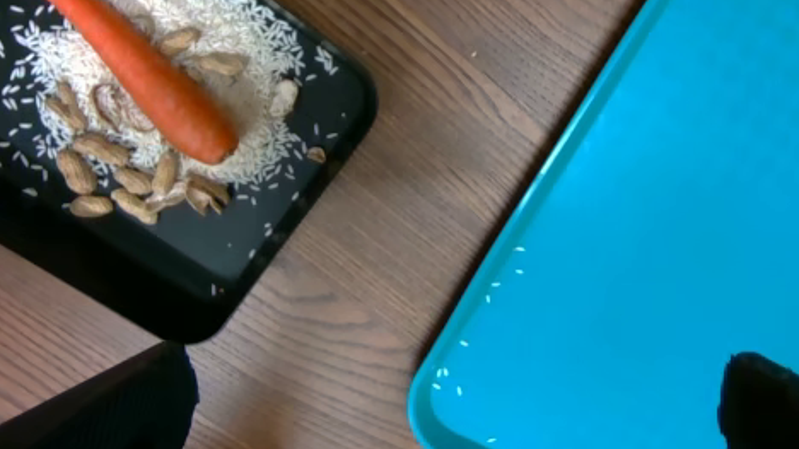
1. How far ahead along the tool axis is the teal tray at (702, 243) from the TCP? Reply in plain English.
About 228mm along the axis.
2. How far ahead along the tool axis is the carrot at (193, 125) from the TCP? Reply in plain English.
About 191mm along the axis.
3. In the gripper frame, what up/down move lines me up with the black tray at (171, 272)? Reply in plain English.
Move 123mm down.
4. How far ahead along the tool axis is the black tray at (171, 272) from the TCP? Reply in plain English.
About 199mm along the axis.
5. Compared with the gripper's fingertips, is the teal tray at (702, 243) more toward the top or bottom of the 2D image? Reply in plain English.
The teal tray at (702, 243) is closer to the top edge than the gripper's fingertips.
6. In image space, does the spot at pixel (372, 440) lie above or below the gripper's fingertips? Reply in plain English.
In the image, the spot at pixel (372, 440) is below the gripper's fingertips.
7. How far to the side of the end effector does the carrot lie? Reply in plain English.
It comes to 134mm to the left.
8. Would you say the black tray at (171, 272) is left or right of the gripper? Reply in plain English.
The answer is left.
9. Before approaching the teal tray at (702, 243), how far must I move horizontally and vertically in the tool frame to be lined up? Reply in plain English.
Move the gripper 155mm to the right and 121mm down.
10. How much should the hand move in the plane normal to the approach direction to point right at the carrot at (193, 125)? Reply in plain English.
To line the gripper up with the carrot at (193, 125) in its own frame, it should move 134mm to the left and 27mm down.
